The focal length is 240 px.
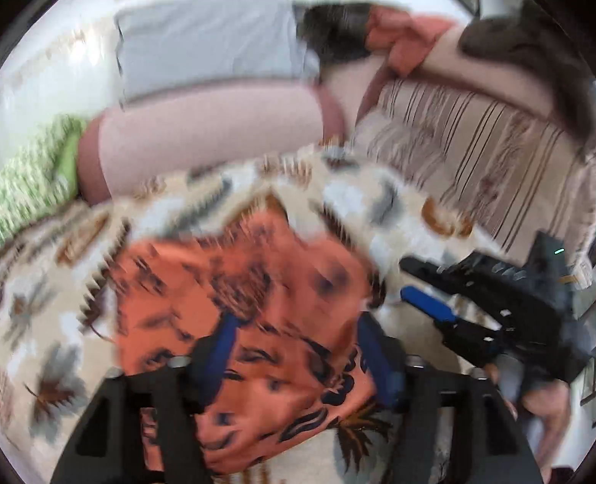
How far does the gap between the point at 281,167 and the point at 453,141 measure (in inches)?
17.64

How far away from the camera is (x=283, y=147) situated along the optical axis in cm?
62.7

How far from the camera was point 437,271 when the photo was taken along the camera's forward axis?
0.540 feet

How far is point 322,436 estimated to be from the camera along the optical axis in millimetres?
154

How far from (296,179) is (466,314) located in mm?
408

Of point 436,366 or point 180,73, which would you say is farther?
point 180,73

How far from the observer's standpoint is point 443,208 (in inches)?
16.84

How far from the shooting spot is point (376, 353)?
8.6 centimetres

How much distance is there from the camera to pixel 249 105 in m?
0.550

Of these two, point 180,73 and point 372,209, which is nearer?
point 372,209

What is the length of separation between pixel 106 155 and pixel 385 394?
2.173 feet

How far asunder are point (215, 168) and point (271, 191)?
0.599 feet

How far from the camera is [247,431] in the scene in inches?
5.42

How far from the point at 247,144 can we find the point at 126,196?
336 millimetres

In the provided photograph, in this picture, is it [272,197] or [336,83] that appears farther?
[336,83]

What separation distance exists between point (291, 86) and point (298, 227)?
1.734 ft

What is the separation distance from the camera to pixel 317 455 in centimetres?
14.0

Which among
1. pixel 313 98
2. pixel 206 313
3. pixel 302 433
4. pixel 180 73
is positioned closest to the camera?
pixel 302 433

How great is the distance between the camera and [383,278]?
0.290 metres

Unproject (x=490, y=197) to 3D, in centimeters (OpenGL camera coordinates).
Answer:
(41.3, 10.4, -37.0)

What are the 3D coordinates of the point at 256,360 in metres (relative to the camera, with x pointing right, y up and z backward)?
(-0.038, -0.108, -0.192)

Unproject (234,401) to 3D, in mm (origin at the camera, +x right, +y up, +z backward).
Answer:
(-53, -133, -158)

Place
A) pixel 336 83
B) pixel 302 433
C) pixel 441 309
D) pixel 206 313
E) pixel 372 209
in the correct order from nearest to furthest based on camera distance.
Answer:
1. pixel 302 433
2. pixel 441 309
3. pixel 206 313
4. pixel 372 209
5. pixel 336 83
